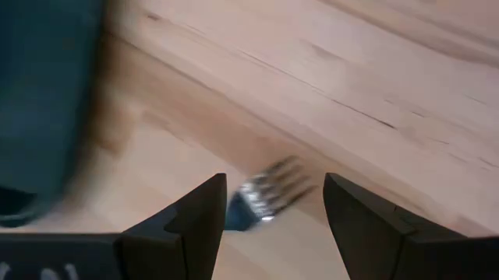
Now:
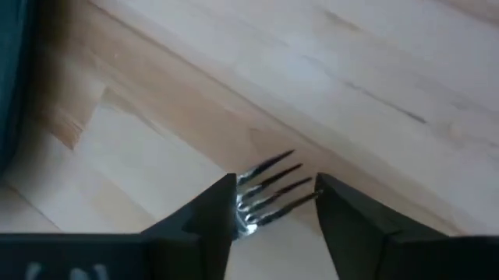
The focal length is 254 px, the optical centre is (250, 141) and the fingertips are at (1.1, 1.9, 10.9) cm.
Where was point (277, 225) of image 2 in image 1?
[285, 215]
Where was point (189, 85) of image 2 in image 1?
[211, 105]
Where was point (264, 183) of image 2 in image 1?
[273, 181]
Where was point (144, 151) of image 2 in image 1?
[176, 159]
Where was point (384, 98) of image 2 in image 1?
[363, 110]
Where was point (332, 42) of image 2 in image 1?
[320, 69]
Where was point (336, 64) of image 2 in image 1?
[324, 85]
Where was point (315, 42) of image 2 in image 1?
[306, 69]
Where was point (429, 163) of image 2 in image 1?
[402, 161]
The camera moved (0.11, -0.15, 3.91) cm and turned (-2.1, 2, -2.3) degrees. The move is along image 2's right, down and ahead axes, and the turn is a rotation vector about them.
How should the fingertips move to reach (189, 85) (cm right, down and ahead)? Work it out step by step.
Match in image 1: (211, 105)
Lens distortion: small
Corrected for the turn = (211, 105) rotated by (2.1, -2, 2.3) degrees = (203, 93)
Disparity in x = 203 - 189 = 14 px
Pixels from centre = 203 - 250 = -47 px
Depth = (focal length × move right - pixels from centre × move ahead) / disparity = (254 × 0.11 - (-47) × 3.91) / 14 = (27.94 - (-183.77)) / 14 = 211.71 / 14 = 15.1 cm
Right of the camera = (x - centre x) × depth / focal length = (189 - 250) × 15.1 / 254 = -3.6 cm
Down from the camera = (y - centre y) × depth / focal length = (85 - 141) × 15.1 / 254 = -3.3 cm
From the fingertips = (right, down, depth) - fingertips = (-3.6, -3.3, 15.1) - (1.1, 1.9, 10.9) = (-4.7, -5.2, 4.2) cm
If I closed now, would that point be between the fingertips? no
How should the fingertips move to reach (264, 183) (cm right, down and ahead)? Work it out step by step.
Match in image 1: (273, 181)
Lens distortion: small
Corrected for the turn = (273, 181) rotated by (2.1, -2, 2.3) degrees = (263, 172)
Disparity in y = 172 - 183 = -11 px
Pixels from centre = 172 - 141 = 31 px
Depth = (focal length × move down - pixels from centre × move ahead) / disparity = (254 × (-0.15) - 31 × 3.91) / (-11) = (-38.1 - 121.21) / (-11) = -159.31 / (-11) = 14.5 cm
Right of the camera = (x - centre x) × depth / focal length = (264 - 250) × 14.5 / 254 = 0.8 cm
Down from the camera = (y - centre y) × depth / focal length = (183 - 141) × 14.5 / 254 = 2.4 cm
From the fingertips = (right, down, depth) - fingertips = (0.8, 2.4, 14.5) - (1.1, 1.9, 10.9) = (-0.3, 0.5, 3.6) cm
If I closed now, would that point be between the fingertips? no
